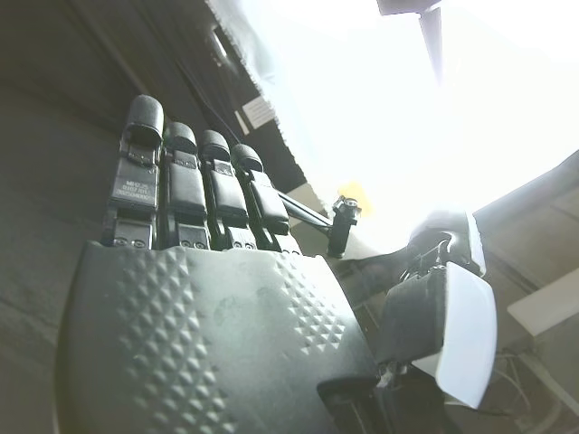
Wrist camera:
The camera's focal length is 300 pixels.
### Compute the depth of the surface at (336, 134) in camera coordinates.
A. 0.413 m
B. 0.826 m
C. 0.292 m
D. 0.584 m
D

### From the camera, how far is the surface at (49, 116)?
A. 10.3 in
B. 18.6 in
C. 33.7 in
B

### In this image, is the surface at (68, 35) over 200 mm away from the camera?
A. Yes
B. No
A

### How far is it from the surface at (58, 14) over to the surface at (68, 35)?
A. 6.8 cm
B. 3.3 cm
B

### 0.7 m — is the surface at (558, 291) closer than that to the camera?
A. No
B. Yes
A

